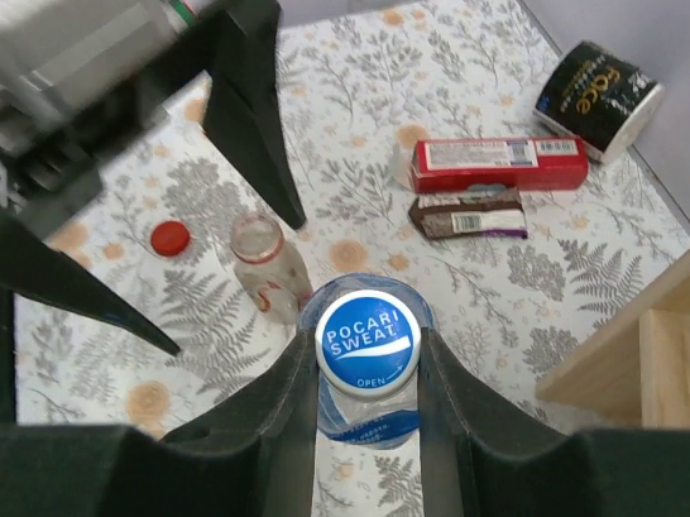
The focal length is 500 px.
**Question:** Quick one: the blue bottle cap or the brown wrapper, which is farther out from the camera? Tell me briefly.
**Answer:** Looks like the brown wrapper.

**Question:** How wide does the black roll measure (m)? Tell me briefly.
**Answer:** That'd be about 0.117 meters.

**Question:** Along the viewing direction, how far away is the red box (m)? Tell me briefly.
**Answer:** Estimated at 0.535 meters.

